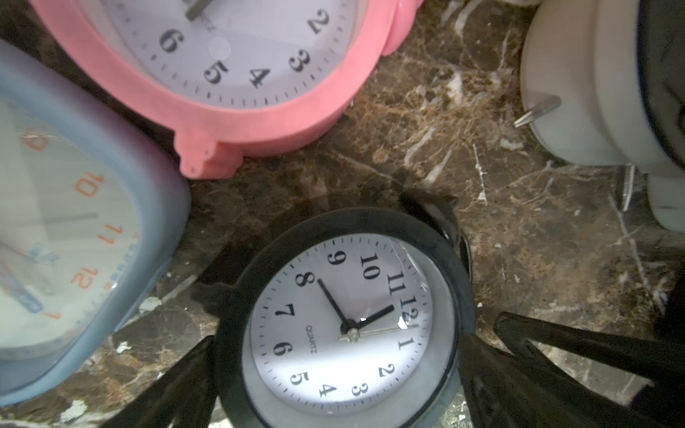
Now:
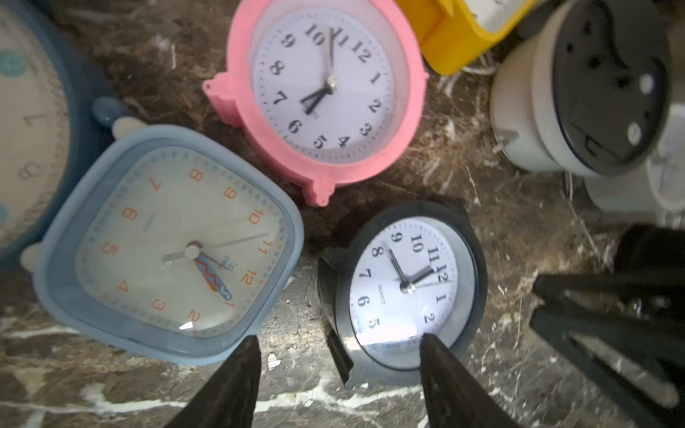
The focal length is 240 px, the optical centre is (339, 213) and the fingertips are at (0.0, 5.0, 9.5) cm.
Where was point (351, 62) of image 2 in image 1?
out of view
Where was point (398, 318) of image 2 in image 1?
[338, 370]
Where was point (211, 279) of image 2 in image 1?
[2, 278]
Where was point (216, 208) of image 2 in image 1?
[11, 164]
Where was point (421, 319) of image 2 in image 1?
[374, 371]
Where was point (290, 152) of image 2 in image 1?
[136, 80]
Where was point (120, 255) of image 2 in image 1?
out of view
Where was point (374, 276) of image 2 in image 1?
[300, 314]
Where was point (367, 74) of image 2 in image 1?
out of view
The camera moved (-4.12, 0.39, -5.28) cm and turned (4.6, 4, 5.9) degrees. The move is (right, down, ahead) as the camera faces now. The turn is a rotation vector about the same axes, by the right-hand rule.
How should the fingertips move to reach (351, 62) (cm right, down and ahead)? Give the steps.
Same point in image 1: out of view, so can't triangulate
Estimated depth ≈ 13.8 cm
Right of the camera ≈ 0.7 cm
Down from the camera ≈ -8.1 cm
Offset = (right, down, depth) - fingertips = (0.7, -8.1, 13.8) - (0.0, 5.0, 9.5) = (0.7, -13.1, 4.3) cm
Between the fingers? no
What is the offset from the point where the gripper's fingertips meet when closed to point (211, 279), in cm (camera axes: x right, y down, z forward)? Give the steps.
Same point in image 1: (2, 278)
Lens distortion: small
Without the rotation = (2, 278) rotated by (-4.6, -4, -5.9) degrees = (-55, 349)
Shift in x = -55 - 211 = -266 px
Pixels from centre = -55 - 339 = -394 px
Depth = (focal length · move right - pixels from centre · move ahead) / shift = (240 · (-4.12) - (-394) · (-5.28)) / (-266) = (-988.8 - 2080.32) / (-266) = -3069.12 / (-266) = 11.5 cm
Right of the camera ≈ -6.2 cm
Down from the camera ≈ 3.0 cm
Offset = (right, down, depth) - fingertips = (-6.2, 3.0, 11.5) - (0.0, 5.0, 9.5) = (-6.2, -2.0, 2.0) cm
Between the fingers? no
